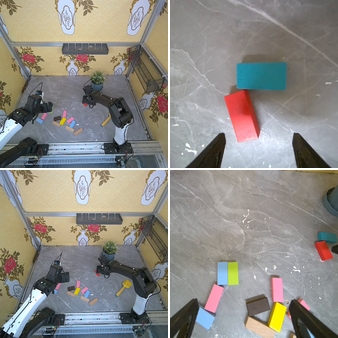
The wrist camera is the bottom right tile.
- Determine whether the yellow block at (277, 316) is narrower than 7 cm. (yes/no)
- yes
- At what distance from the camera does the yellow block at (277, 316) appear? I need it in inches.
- Estimated at 9.7 in.
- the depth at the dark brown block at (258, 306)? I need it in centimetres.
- The depth is 25.2 cm.
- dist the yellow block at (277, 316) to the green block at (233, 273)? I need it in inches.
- I'd say 6.3 in.
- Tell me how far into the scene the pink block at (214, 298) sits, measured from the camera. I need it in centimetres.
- The pink block at (214, 298) sits about 24.8 cm away.
